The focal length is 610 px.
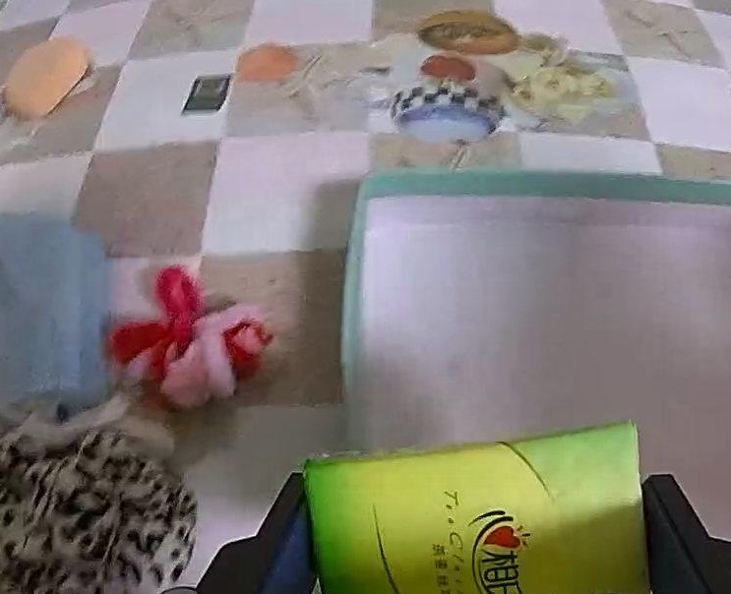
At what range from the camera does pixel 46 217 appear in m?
0.211

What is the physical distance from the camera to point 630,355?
0.670ft

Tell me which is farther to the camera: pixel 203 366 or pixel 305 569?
pixel 203 366

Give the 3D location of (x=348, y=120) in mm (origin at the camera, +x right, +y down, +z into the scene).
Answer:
(-9, -79, 263)

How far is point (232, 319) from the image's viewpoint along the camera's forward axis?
199mm

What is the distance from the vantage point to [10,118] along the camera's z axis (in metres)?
0.279

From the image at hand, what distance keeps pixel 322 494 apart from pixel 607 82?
0.843 ft

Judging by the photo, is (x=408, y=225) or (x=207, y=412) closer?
(x=207, y=412)

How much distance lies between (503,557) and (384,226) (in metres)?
0.151

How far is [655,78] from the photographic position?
276mm

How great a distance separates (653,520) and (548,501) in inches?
0.80

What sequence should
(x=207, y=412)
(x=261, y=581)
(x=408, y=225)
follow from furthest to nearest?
1. (x=408, y=225)
2. (x=207, y=412)
3. (x=261, y=581)

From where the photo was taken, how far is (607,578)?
0.095 metres

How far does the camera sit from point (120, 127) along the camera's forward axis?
268mm

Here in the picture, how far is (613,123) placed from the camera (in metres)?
0.261

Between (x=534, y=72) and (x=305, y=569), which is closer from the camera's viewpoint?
(x=305, y=569)

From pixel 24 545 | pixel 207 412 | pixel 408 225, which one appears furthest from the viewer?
pixel 408 225

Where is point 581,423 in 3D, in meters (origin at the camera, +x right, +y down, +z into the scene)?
(0.073, 0.043, 0.193)

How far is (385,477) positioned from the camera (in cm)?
10.4

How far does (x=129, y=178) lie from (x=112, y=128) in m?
0.038

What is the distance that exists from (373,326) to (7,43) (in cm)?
31.2

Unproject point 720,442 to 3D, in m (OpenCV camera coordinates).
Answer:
(0.127, 0.053, 0.187)

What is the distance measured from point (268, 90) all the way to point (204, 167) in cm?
5.1
